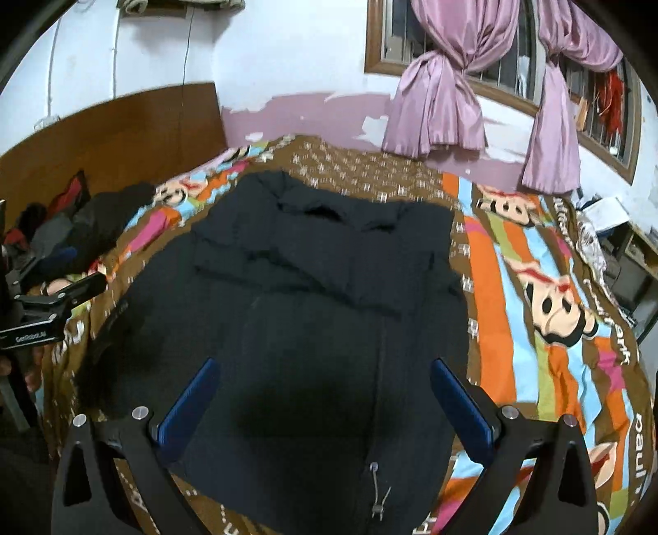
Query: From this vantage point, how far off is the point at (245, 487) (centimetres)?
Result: 18.0
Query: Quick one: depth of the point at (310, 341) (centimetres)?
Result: 29.4
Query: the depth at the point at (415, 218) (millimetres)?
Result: 492
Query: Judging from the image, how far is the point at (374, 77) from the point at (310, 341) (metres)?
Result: 1.252
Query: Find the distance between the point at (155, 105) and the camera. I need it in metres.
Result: 0.734
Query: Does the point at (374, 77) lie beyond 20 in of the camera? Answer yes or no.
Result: yes
